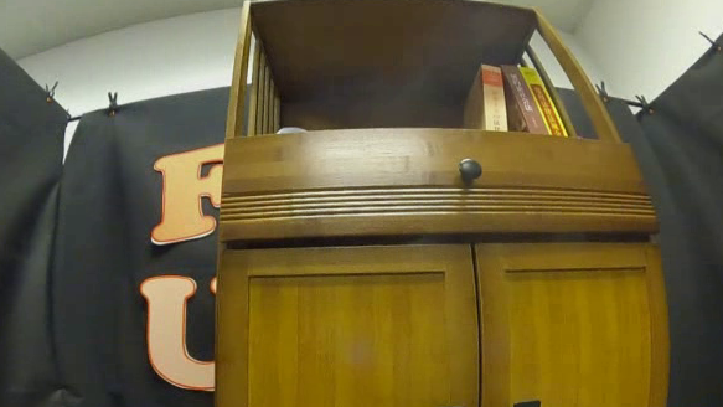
At what distance from the camera does the small round knob @ (470, 169) appear in cm? Number only.
=> 44.8
Check whether the distance from the camera to the surface at (499, 181) is below 30cm.
=> Nope
i need the depth for the wooden shoe cabinet @ (439, 324)
[cm] Number only.
=> 40.1
